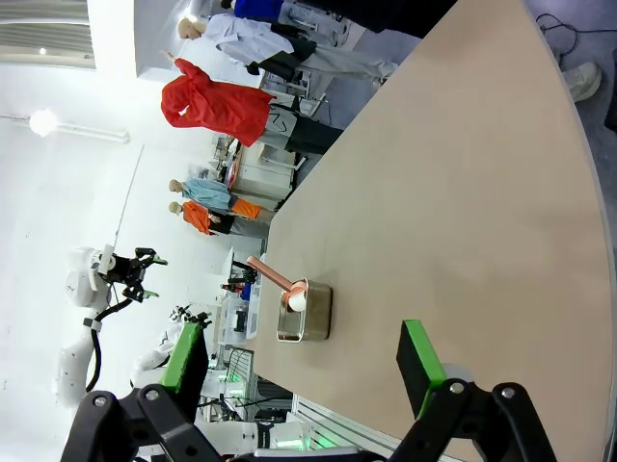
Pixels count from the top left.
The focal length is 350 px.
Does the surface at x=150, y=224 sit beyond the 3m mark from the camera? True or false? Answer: True
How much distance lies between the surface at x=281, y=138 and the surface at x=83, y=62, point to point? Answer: Around 3.43m
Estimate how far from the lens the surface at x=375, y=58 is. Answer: Around 2.44m
